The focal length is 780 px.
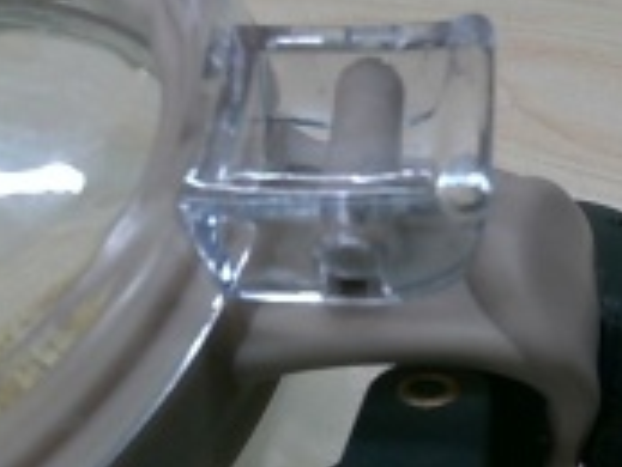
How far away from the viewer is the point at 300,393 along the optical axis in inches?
5.89

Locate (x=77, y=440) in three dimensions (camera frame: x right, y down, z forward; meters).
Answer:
(-0.023, 0.021, 0.088)

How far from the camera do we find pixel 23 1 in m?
0.207

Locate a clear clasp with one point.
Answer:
(350,170)

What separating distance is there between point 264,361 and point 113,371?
0.058ft

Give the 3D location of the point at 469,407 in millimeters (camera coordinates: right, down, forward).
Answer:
(14, 16, 69)

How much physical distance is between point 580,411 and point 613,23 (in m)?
0.154

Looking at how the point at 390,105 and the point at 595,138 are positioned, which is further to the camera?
the point at 595,138

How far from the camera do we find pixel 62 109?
19.7 cm

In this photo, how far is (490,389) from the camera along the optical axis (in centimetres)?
7.4

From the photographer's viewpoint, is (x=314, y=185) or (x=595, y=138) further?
(x=595, y=138)

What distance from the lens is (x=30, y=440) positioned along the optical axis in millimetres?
90

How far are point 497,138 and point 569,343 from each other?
11.4 cm

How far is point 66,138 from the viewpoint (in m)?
0.193

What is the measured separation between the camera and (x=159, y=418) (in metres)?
0.086

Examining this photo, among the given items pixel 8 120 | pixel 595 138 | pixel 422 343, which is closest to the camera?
pixel 422 343

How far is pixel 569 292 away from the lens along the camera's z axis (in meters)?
0.080

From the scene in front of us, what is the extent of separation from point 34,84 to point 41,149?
2.0 centimetres
